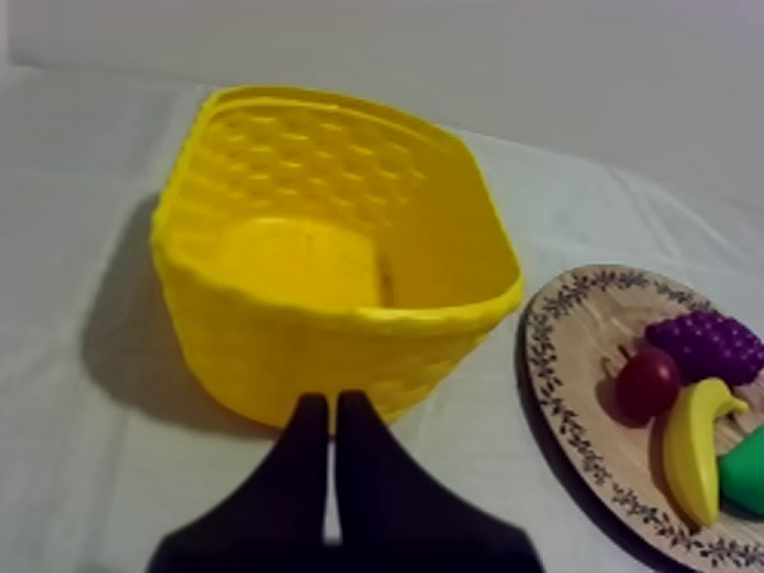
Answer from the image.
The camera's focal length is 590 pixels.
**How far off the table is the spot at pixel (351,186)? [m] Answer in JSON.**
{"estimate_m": 0.040}

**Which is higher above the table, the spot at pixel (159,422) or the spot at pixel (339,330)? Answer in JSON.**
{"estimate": "spot at pixel (339,330)"}

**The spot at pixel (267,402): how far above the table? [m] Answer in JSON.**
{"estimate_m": 0.031}

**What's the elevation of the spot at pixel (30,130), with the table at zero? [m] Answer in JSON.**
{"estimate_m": 0.000}

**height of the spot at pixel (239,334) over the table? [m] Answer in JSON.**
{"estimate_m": 0.083}

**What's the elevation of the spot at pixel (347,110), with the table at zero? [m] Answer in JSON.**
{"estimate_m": 0.101}

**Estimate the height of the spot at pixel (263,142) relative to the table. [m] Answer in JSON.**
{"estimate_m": 0.069}

